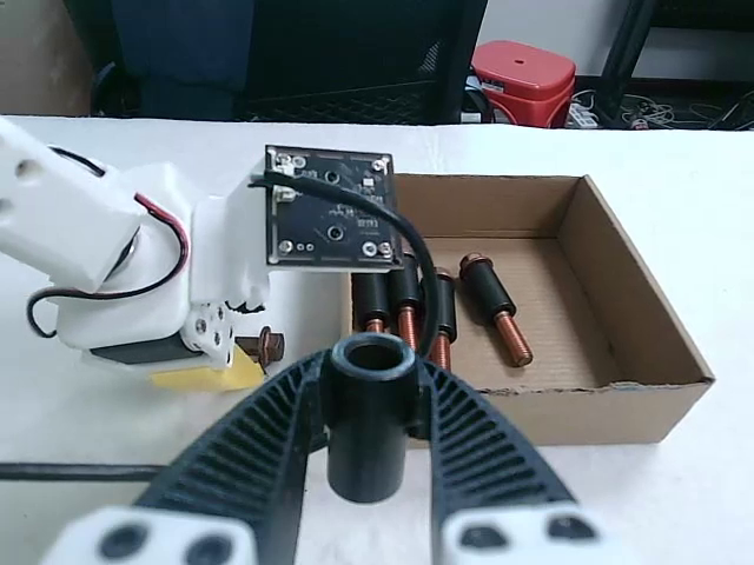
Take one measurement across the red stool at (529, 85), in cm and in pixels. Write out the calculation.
Physical span ≈ 26.0 cm
Opposite edges: (476, 73), (571, 96)
Apparent span = sqrt((571 - 476)^2 + (96 - 73)^2) = 98 px
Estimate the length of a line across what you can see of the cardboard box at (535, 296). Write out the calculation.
Physical span ≈ 16.6 cm
Opposite edges: (462, 177), (625, 442)
Apparent span = sqrt((625 - 462)^2 + (442 - 177)^2) = 311 px
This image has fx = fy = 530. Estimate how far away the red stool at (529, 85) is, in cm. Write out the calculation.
Depth = focal length * physical span / apparent span = 530 * 26.0 / 98 = 140.6 cm
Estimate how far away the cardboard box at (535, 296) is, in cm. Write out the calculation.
Depth = focal length * physical span / apparent span = 530 * 16.6 / 311 = 28.3 cm
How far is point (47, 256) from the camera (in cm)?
14.6
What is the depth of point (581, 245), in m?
0.318
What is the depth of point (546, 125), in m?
1.371
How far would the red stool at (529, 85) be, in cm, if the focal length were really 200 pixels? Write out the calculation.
Depth = focal length * physical span / apparent span = 200 * 26.0 / 98 = 53.1 cm
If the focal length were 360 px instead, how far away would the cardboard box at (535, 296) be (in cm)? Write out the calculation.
Depth = focal length * physical span / apparent span = 360 * 16.6 / 311 = 19.2 cm
